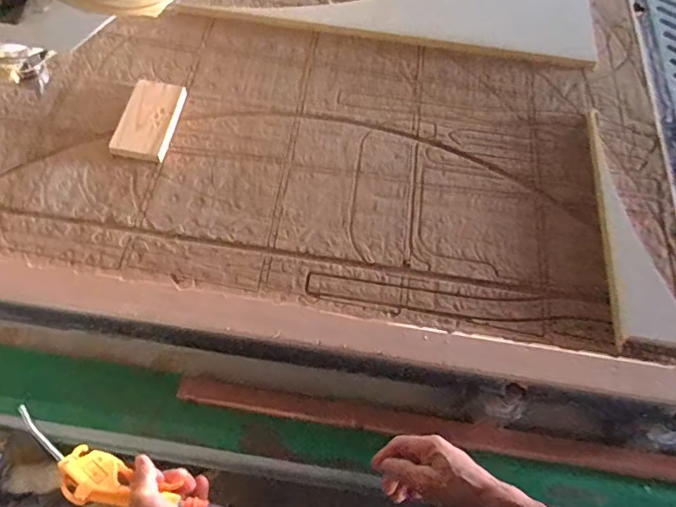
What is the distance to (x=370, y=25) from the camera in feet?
3.642

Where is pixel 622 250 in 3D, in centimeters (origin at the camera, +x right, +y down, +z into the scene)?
(42.7, -0.5, 84.3)

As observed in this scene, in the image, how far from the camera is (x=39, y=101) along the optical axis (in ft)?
2.885

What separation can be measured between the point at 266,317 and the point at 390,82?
506 millimetres

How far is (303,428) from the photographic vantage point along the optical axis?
79.7 cm

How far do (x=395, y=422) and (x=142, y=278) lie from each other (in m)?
0.416

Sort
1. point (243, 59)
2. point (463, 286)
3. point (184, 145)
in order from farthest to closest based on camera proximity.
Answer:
point (243, 59) > point (184, 145) > point (463, 286)

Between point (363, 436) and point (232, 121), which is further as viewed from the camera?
point (232, 121)

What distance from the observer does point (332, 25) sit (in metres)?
1.035

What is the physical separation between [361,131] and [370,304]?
1.031ft

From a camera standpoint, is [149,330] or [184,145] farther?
[184,145]

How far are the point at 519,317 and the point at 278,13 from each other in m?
0.707

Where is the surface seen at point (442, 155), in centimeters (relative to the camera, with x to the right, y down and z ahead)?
(17.1, -16.1, 90.7)

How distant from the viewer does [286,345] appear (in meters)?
0.718

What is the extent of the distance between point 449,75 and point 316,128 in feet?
0.947

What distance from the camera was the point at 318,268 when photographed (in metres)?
0.782

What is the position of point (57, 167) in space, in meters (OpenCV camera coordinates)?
(-0.435, -0.133, 0.820)

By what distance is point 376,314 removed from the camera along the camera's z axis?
74.9 centimetres

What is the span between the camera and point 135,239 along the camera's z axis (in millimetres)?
777

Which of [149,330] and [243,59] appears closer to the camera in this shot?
[149,330]

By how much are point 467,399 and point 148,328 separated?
0.449 metres

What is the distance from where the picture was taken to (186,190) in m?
0.829

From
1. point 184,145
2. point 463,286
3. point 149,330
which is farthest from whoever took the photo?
point 184,145
